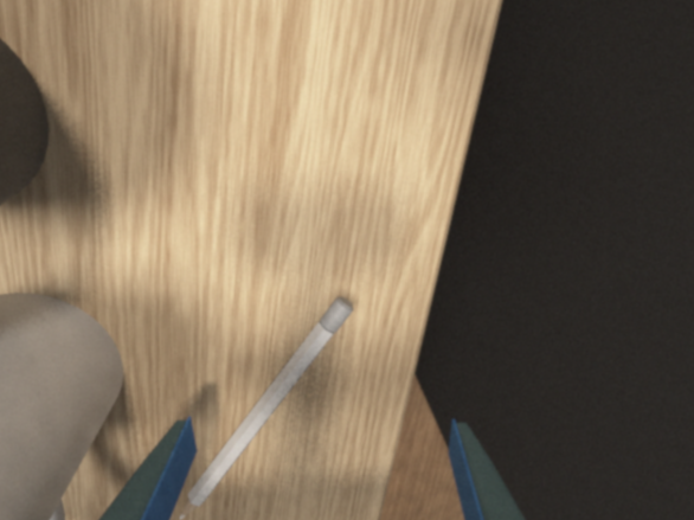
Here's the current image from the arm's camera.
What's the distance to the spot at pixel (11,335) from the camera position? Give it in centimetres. 13.8
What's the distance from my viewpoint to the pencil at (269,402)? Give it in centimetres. 18.3
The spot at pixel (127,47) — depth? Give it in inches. 5.4
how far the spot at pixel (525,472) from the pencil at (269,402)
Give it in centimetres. 66.7
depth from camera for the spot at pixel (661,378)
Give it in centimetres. 48.0
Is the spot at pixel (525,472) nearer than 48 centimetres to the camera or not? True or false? False
